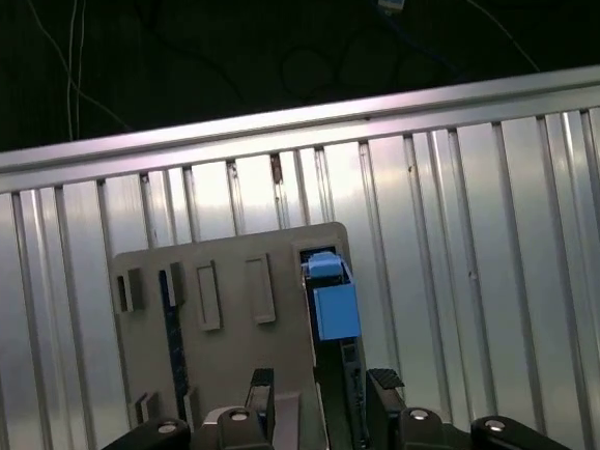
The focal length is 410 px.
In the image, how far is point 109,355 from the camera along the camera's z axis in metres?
0.364

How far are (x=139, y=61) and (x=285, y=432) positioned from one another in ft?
3.994

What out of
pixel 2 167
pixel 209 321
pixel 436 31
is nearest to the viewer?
pixel 209 321

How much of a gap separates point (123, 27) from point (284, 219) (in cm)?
115.7

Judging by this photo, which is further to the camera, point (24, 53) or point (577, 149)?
point (24, 53)

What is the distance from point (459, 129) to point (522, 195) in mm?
81

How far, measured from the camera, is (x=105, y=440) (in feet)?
1.188

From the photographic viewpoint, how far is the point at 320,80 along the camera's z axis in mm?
1203

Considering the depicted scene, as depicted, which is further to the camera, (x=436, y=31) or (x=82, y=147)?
(x=436, y=31)

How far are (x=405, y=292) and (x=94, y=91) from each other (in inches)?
47.62

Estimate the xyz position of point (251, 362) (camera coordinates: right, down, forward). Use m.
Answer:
(-0.042, 0.119, 0.354)

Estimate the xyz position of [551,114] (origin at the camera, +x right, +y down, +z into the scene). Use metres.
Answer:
(0.224, -0.098, 0.363)

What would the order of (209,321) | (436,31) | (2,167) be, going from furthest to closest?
(436,31) > (2,167) > (209,321)

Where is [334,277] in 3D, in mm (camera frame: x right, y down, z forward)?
(17, 26, 206)

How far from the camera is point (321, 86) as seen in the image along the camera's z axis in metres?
1.203

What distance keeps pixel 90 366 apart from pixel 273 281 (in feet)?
0.601

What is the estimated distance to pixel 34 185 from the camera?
369 millimetres

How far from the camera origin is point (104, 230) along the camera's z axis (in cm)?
36.9

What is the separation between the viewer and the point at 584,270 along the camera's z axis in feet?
1.184

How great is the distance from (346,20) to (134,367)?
1.147 metres

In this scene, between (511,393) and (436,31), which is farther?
(436,31)

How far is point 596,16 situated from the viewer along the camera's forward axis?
1.195 metres

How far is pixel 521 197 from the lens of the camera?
36.3 cm
